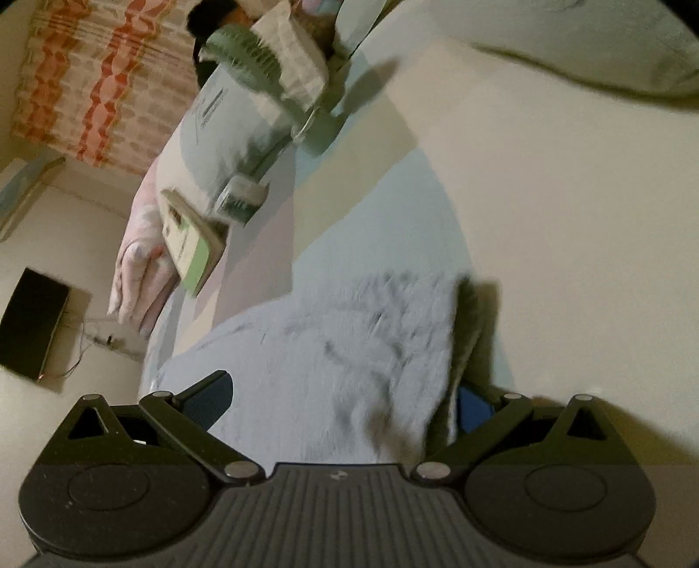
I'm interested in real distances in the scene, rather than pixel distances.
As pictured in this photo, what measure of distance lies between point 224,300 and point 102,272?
2260mm

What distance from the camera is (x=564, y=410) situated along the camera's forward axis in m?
0.070

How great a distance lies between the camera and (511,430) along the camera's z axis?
0.223ft

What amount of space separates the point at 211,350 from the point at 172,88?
7.507 ft

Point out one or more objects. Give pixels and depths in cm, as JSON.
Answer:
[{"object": "waistband", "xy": [371, 328], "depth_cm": 18.0}]

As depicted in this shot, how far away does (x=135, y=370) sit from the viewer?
1.902m

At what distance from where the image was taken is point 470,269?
0.154m

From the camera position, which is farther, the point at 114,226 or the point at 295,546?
the point at 114,226

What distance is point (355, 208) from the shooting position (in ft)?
0.865

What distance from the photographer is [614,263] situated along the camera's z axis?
9.2 centimetres

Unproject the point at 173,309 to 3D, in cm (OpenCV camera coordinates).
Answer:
(-54.7, 2.3, 98.6)

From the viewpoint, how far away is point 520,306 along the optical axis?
12.5 centimetres

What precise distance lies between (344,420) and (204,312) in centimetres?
49.3

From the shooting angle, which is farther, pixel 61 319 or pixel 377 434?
pixel 61 319

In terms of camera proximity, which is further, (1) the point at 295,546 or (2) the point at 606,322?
(2) the point at 606,322

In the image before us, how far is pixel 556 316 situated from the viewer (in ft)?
0.359

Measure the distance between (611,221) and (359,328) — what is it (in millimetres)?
146

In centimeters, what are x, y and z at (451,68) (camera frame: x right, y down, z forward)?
(9.8, -20.1, 21.4)
